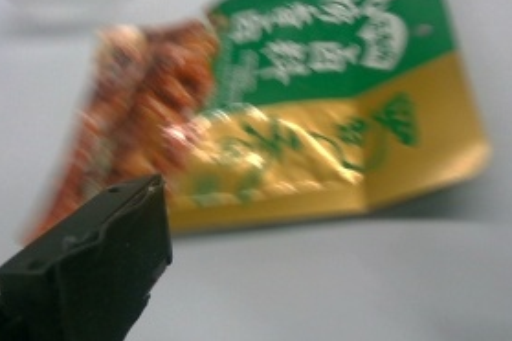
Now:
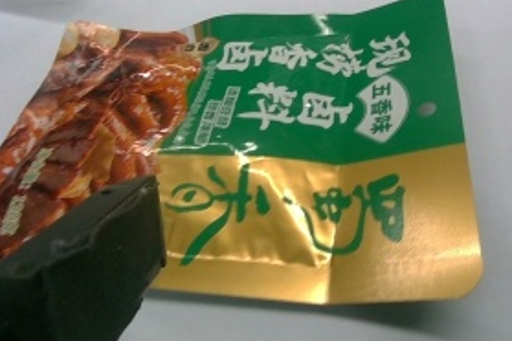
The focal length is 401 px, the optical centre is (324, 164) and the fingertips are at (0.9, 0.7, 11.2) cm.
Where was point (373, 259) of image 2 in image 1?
[397, 165]
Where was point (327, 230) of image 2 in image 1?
[354, 152]
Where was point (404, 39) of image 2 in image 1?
out of view
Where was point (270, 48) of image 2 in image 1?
[274, 11]
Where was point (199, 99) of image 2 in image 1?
[223, 69]
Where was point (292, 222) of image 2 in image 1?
[322, 152]
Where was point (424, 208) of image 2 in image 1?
[432, 114]
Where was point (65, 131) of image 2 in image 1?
[118, 122]
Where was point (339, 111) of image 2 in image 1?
[345, 52]
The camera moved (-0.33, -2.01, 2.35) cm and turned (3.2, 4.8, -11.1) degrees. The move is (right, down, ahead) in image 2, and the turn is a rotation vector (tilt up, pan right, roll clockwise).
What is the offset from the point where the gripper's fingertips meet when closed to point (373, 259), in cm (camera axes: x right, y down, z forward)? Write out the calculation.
In image 1: (397, 165)
Lens distortion: small
Corrected for the turn = (397, 165) rotated by (-3.2, -4.8, 11.1) degrees = (359, 198)
Parallax in y = 198 − 259 = -61 px
Pixels from centre = 198 − 164 = 34 px
Depth = (focal length × move down − pixels from centre × move ahead) / parallax = (401 × (-2.01) − 34 × 2.35) / (-61) = (-806.01 − 79.9) / (-61) = -885.91 / (-61) = 14.5 cm
Right of the camera = (x − centre x) × depth / focal length = (373 − 324) × 14.5 / 401 = 1.8 cm
Down from the camera = (y − centre y) × depth / focal length = (259 − 164) × 14.5 / 401 = 3.4 cm
From the fingertips = (right, down, depth) − fingertips = (1.8, 3.4, 14.5) − (0.9, 0.7, 11.2) = (0.9, 2.7, 3.3) cm
Would closing now pinch that exact spot? no
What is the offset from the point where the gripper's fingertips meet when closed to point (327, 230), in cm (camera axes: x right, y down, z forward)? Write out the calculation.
In image 1: (354, 152)
Lens distortion: small
Corrected for the turn = (354, 152) rotated by (-3.2, -4.8, 11.1) degrees = (320, 177)
Parallax in y = 177 − 230 = -53 px
Pixels from centre = 177 − 164 = 13 px
Depth = (focal length × move down − pixels from centre × move ahead) / parallax = (401 × (-2.01) − 13 × 2.35) / (-53) = (-806.01 − 30.55) / (-53) = -836.56 / (-53) = 15.8 cm
Right of the camera = (x − centre x) × depth / focal length = (327 − 324) × 15.8 / 401 = 0.1 cm
Down from the camera = (y − centre y) × depth / focal length = (230 − 164) × 15.8 / 401 = 2.6 cm
From the fingertips = (right, down, depth) − fingertips = (0.1, 2.6, 15.8) − (0.9, 0.7, 11.2) = (-0.8, 1.9, 4.6) cm
Would closing now pinch that exact spot? no
